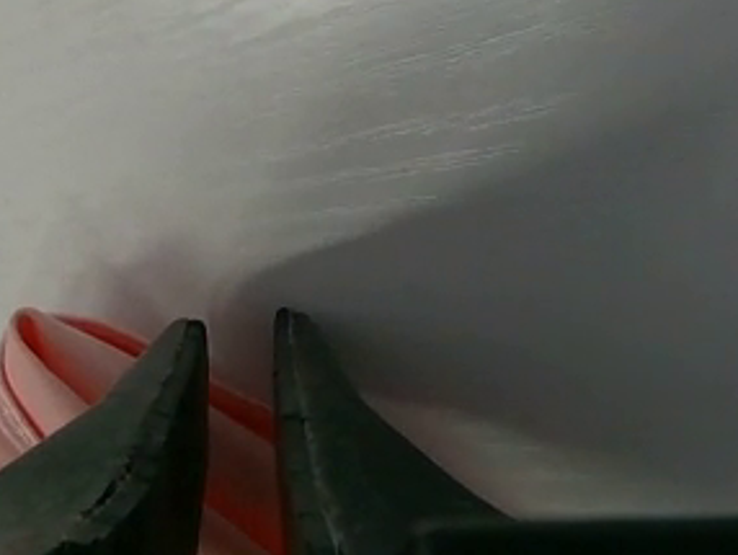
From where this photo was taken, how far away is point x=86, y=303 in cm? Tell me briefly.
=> It's about 17.2 centimetres away.
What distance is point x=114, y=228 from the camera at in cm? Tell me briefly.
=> About 16.0 centimetres from the camera.
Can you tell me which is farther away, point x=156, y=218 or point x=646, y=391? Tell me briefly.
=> Point x=156, y=218 sits farther back.
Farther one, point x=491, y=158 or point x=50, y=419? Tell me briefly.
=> I think point x=50, y=419.
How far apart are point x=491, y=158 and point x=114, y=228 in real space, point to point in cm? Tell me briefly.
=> Estimated: 6.6 centimetres.
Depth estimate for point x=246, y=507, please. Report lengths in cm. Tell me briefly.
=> About 14.9 centimetres from the camera.
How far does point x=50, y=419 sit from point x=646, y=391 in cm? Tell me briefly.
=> approx 8.4 centimetres
